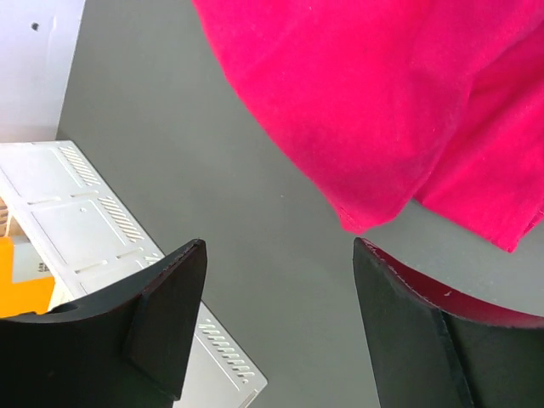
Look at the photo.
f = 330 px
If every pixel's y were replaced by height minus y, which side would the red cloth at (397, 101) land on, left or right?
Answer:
Right
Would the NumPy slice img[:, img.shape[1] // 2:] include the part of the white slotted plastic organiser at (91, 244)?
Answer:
No
